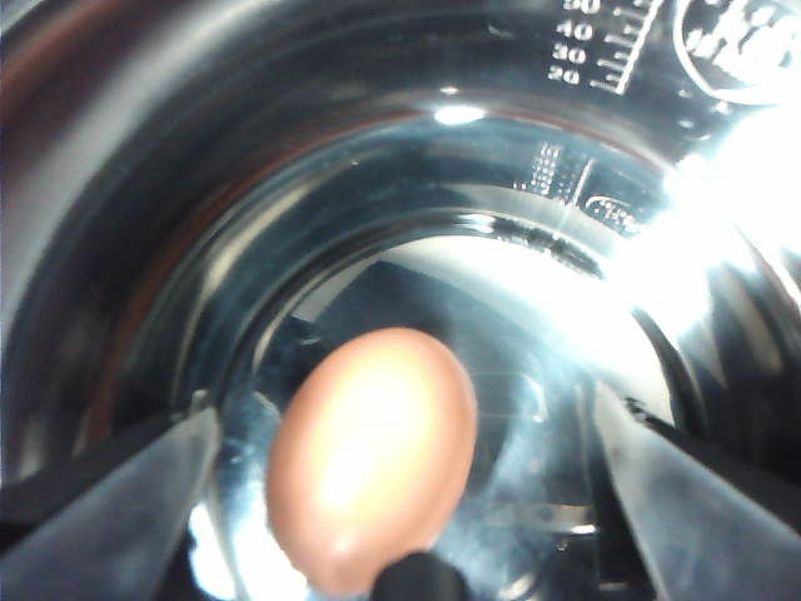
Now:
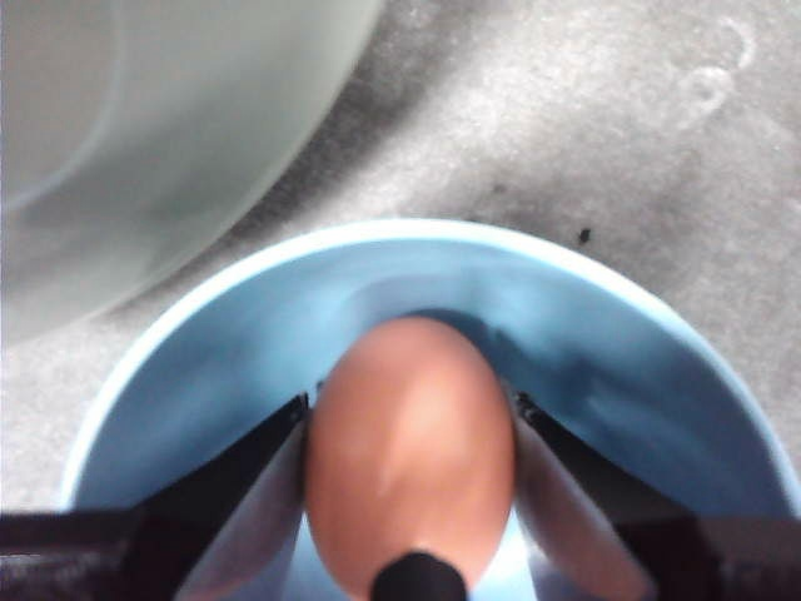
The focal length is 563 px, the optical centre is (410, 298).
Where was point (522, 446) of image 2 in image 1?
on the gripper
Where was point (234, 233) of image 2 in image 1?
out of view
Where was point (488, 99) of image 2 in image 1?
out of view
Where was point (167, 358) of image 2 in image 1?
out of view
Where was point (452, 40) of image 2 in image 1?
out of view
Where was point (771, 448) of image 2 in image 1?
out of view
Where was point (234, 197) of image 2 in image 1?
out of view
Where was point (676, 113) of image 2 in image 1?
out of view
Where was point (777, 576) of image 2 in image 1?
on the gripper
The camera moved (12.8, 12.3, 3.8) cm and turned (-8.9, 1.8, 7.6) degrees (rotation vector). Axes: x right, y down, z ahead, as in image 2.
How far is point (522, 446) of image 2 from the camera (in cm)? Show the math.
Same point in image 1: it moves with the camera, so can't triangulate
Depth by eye: about 11.3 cm
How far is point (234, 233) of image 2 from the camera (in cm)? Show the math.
Same point in image 1: out of view, so can't triangulate
Depth by eye: about 15.0 cm
